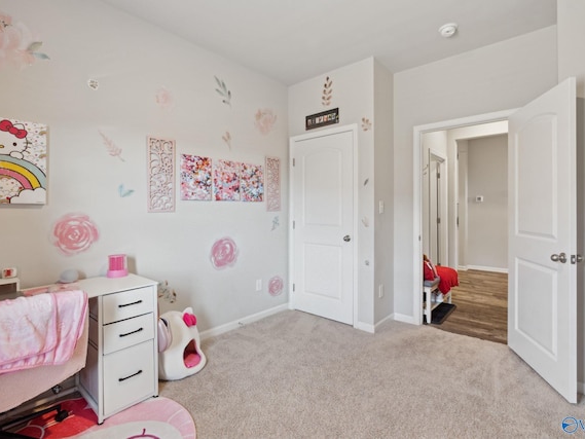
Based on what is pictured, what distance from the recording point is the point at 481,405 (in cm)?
185

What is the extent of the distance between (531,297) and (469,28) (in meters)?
2.12

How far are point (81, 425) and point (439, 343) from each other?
2.64m

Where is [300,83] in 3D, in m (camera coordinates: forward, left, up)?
(3.48, -0.09, 1.53)

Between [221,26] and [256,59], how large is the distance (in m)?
0.57

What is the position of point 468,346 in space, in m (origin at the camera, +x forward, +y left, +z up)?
(2.63, -1.50, -1.09)

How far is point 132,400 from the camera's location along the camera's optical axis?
1850mm

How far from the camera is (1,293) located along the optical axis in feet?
5.43

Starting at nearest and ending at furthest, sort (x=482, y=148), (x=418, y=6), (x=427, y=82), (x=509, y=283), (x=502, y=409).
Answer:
(x=502, y=409), (x=418, y=6), (x=509, y=283), (x=427, y=82), (x=482, y=148)

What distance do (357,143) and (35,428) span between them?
3.08 meters

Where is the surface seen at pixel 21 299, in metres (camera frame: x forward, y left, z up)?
(1.34, 1.17, -0.35)

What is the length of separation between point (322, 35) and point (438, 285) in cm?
279

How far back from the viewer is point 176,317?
2.29 metres

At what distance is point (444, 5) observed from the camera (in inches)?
85.4

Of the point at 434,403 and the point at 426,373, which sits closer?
the point at 434,403

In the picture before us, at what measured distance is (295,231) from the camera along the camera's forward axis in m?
3.56

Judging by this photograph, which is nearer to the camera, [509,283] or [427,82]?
[509,283]

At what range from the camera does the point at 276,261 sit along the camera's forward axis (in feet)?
11.4

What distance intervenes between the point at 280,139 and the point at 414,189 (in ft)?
5.11

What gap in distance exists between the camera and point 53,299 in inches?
55.6

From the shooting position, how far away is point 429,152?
4.07 meters

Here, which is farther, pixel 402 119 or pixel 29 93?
pixel 402 119

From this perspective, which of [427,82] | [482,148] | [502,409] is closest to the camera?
[502,409]
